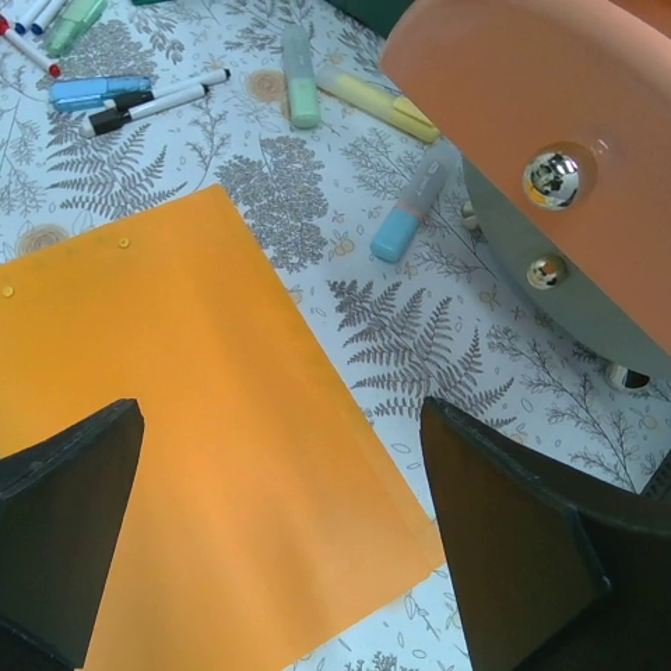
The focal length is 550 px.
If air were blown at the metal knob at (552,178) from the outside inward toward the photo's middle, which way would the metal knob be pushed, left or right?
left

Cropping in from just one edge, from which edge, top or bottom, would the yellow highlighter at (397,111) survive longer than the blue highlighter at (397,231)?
bottom

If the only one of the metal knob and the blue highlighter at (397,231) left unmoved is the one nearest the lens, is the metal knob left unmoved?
yes

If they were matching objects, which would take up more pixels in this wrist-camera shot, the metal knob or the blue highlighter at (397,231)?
the metal knob

